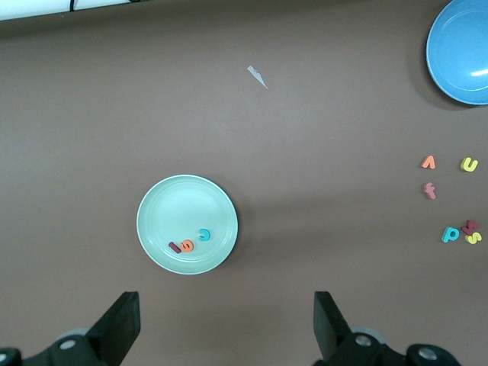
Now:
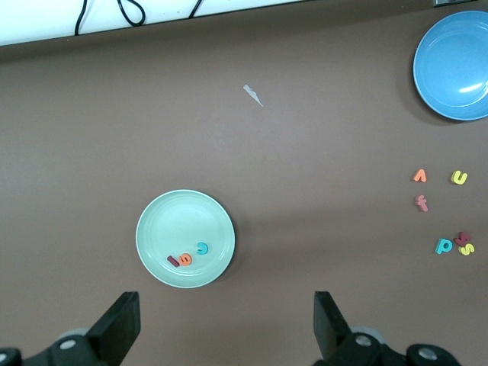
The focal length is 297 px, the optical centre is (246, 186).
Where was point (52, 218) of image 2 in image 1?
[51, 203]
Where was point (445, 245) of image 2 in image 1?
[452, 234]
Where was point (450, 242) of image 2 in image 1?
[457, 231]
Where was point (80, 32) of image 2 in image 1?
[75, 8]
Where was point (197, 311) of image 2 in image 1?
[199, 297]
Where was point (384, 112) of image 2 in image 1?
[394, 96]
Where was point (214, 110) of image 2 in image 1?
[217, 92]
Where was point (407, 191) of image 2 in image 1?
[415, 178]
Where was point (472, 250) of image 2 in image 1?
[479, 239]
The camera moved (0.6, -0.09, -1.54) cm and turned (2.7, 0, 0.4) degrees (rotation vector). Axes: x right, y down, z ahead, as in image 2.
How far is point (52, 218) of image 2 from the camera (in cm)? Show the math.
In image 1: (51, 203)
Lens distortion: small
Corrected for the turn = (51, 203) rotated by (-2.7, 0, -0.4) degrees = (50, 218)
Disparity in x = 50 - 52 = -2 px, too small to triangulate
Estimated depth ~ 61.7 cm
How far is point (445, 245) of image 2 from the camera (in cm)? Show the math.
In image 1: (452, 234)
Lens distortion: small
Corrected for the turn = (452, 234) rotated by (-2.7, 0, -0.4) degrees = (454, 247)
Disparity in x = 454 - 445 = 9 px, too small to triangulate
Estimated depth ~ 58.0 cm
